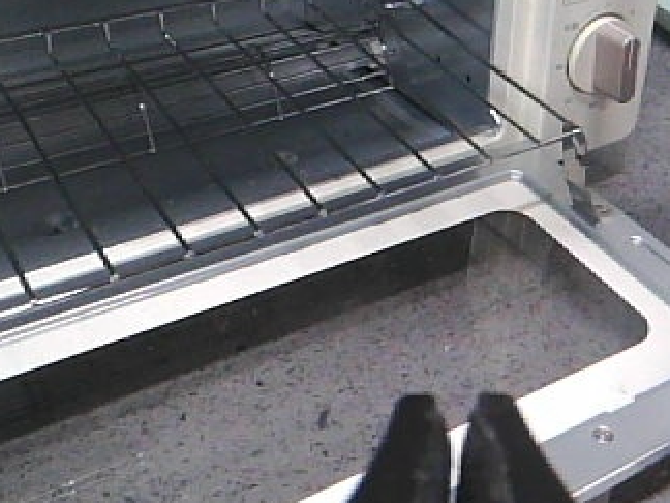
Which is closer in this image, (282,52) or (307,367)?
(307,367)

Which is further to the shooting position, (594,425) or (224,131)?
(224,131)

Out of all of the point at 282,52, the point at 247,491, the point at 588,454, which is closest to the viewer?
the point at 588,454

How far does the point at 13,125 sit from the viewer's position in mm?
480

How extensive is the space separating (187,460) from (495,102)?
188 millimetres

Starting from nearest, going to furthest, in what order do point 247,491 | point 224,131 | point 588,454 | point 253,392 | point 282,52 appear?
point 588,454 → point 247,491 → point 253,392 → point 224,131 → point 282,52

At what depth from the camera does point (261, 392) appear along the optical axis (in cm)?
37.6

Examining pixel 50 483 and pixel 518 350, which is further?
pixel 518 350

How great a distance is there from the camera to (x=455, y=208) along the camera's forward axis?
0.401 metres

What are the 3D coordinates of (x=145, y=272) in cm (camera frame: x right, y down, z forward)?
(-6.6, 0.7, 37.2)

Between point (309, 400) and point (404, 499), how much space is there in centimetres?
28.5

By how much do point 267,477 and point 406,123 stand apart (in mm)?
184

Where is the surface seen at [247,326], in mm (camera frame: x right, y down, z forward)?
(-34, 29, 407)

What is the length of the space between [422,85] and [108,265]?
188 millimetres

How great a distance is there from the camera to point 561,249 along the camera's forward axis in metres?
0.383

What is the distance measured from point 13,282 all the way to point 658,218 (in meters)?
0.271

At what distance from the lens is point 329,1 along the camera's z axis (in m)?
0.545

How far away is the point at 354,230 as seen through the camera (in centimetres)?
39.3

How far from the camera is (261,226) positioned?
0.392 m

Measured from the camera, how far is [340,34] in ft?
1.744

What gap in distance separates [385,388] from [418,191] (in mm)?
80

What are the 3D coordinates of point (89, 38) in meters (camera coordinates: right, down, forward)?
(-0.123, -0.108, 0.529)

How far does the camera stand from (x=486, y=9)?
1.394ft
